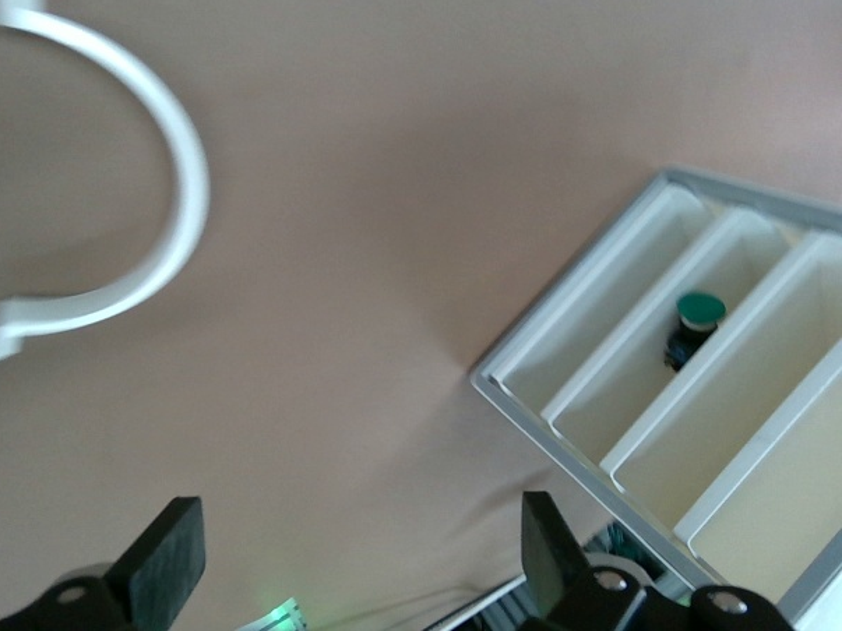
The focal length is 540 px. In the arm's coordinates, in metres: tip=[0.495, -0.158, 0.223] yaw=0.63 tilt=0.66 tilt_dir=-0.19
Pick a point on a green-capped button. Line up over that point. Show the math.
Green-capped button: at (701, 316)
Where the gripper would land: (210, 235)
Error right in the picture ≈ 0.368 m
Error up in the picture ≈ -0.117 m
Picture right, in the arm's axes = (cos(yaw), sin(yaw)) = (cos(0.63), sin(0.63)) = (0.808, 0.589)
Picture up, in the arm's axes = (-sin(yaw), cos(yaw)) = (-0.589, 0.808)
Move = error right * picture right + error up * picture up = 0.368 * (0.808, 0.589) + (-0.117) * (-0.589, 0.808) = (0.366, 0.122) m
New position = tip + move = (0.495, -0.158) + (0.366, 0.122) = (0.861, -0.036) m
Length of the move = sqrt(0.366^2 + 0.122^2) = 0.386 m
Already lined up (within 0.02 m)? 0.386 >= 0.02, so no
